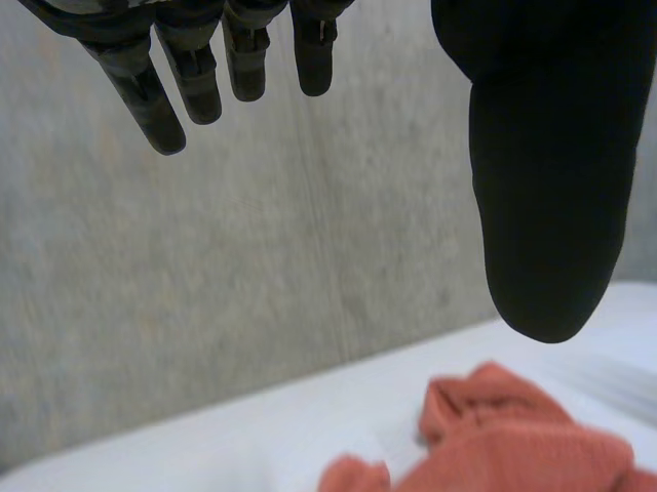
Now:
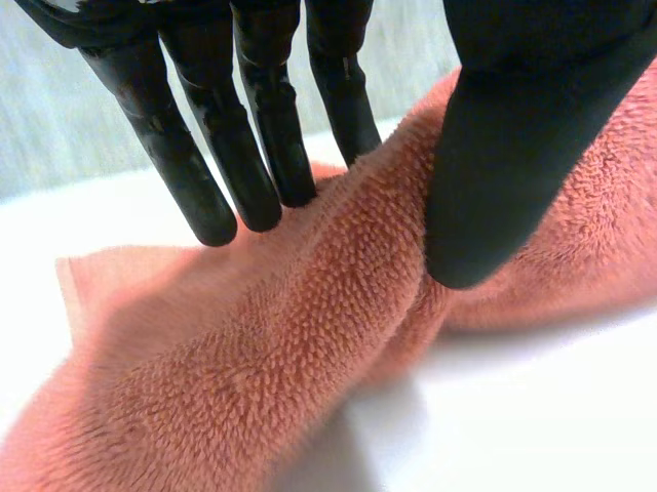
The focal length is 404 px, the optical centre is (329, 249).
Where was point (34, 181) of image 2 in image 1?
[52, 441]
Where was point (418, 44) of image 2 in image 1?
[417, 279]
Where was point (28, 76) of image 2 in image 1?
[65, 344]
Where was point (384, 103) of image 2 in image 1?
[391, 331]
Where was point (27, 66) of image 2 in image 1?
[66, 336]
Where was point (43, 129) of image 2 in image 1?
[71, 390]
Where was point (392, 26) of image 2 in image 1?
[393, 267]
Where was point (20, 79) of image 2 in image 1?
[58, 348]
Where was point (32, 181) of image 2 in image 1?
[50, 441]
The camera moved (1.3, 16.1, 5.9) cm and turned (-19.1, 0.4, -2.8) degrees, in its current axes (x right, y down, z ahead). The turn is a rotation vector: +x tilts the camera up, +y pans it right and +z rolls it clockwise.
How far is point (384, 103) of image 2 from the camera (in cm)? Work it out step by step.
In image 1: (391, 331)
Lens distortion: small
With the camera's turn undone = (391, 331) rotated by (19.1, -0.4, 2.8) degrees = (387, 198)
Disparity in y = 198 - 103 = 95 px
Pixels from centre = 198 - 249 = -51 px
Depth = (focal length · move down - pixels from centre · move ahead) / disparity = (404 · 16.1 - (-51) · 5.9) / 95 = (6504.4 - (-300.9)) / 95 = 6805.3 / 95 = 71.6 cm
